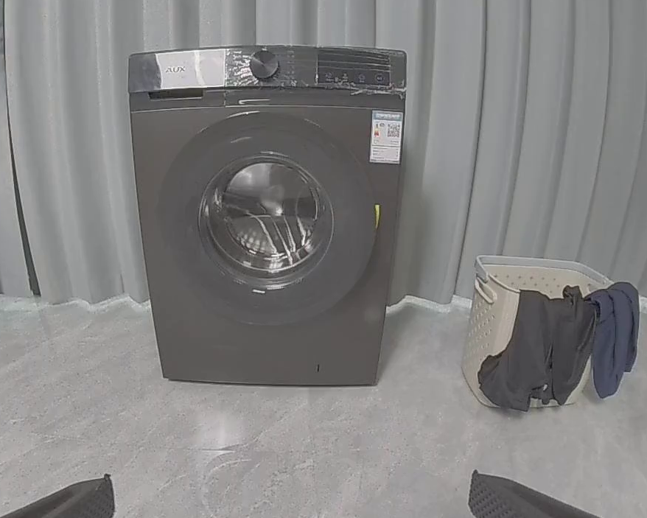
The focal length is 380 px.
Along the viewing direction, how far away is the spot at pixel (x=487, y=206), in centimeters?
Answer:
147.9 cm
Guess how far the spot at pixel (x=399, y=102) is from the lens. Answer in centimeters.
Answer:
78.3 cm
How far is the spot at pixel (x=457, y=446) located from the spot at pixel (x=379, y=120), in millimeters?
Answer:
759 mm
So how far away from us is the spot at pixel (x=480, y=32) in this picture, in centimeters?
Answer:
121.7 cm
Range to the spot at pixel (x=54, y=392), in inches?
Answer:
34.8 in
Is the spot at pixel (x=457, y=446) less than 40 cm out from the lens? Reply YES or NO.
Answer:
NO
